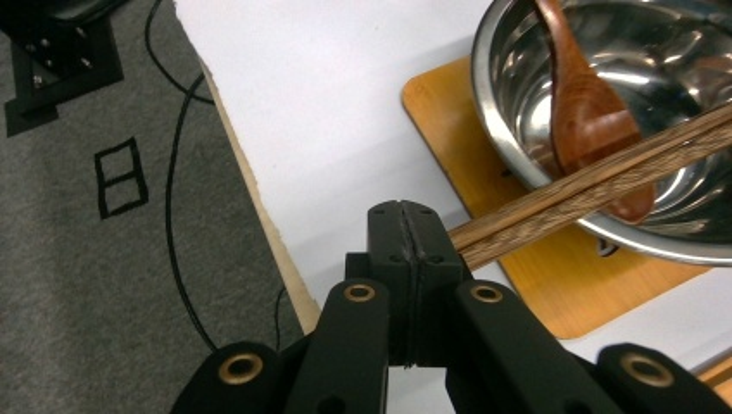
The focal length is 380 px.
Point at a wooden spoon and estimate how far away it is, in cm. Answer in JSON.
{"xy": [593, 125], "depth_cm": 15.0}
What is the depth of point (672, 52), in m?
0.17
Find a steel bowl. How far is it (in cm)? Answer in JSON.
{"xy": [655, 42], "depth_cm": 16.9}
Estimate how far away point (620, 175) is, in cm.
11.1
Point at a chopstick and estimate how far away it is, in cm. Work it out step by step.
Pixel: (563, 202)
Endpoints: (588, 166), (606, 202)
Size in the image = √((606 − 588)² + (202 − 166)²) = 40 px
Physical size ≈ 1.2 cm
Distance = focal length × physical size / size in the image = 380 × 1.2 / 40 = 11.4 cm
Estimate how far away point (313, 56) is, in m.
0.21
